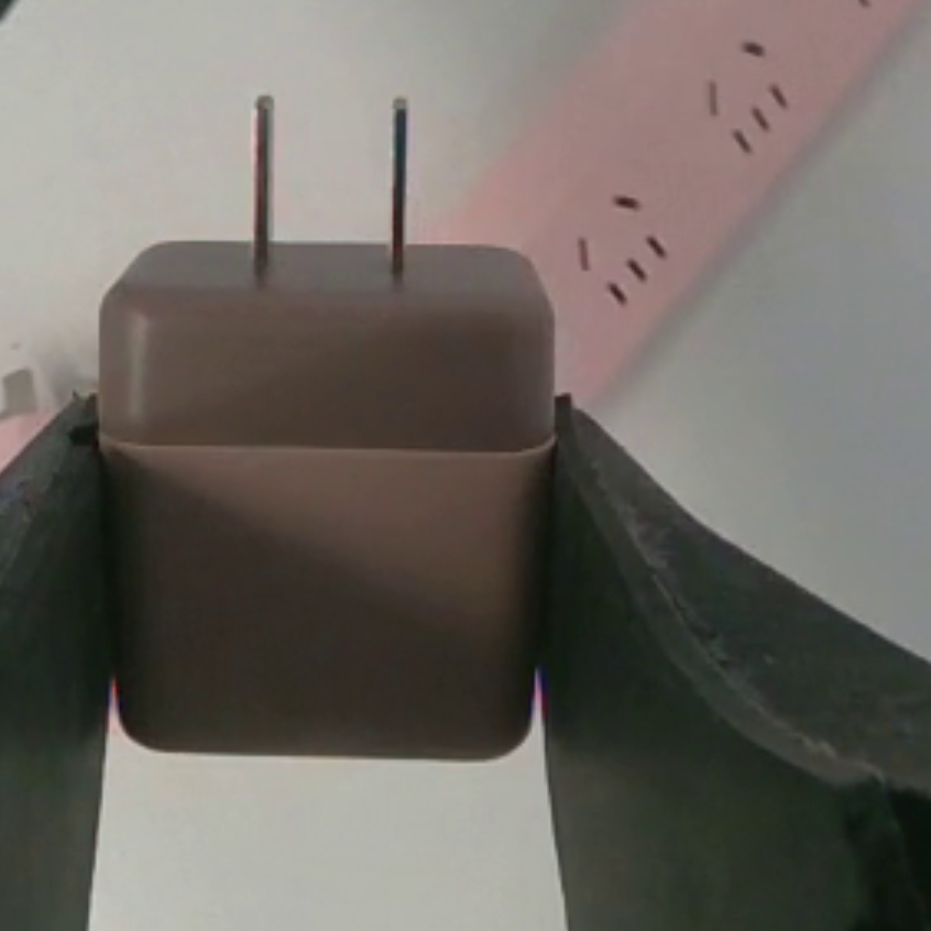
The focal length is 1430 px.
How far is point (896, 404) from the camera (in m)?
0.32
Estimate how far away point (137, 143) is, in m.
0.32
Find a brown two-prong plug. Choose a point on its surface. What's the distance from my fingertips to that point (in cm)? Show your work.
Where the fingertips would meet: at (333, 433), depth ≈ 14.9 cm
Brown two-prong plug: at (325, 569), depth ≈ 12.6 cm
Forward = object depth − fingertip depth = 12.6 − 14.9 = -2.3 cm
Right of the fingertips ≈ 0.0 cm
Down from the fingertips ≈ 1.0 cm
Straight-line distance = √(forward² + right² + down²) = √((-2.3)² + 0.0² + 1.0²) = 2.5 cm
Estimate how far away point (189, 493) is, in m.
0.12
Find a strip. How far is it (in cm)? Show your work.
Position in the image: (737, 74)
Opposite edges: (635, 4), (809, 146)
Size in pixels = √((809 − 635)² + (146 − 4)²) = 225 px
True size ≈ 4.8 cm
Distance = focal length × true size / size in pixels = 1430 × 4.8 / 225 = 30.5 cm
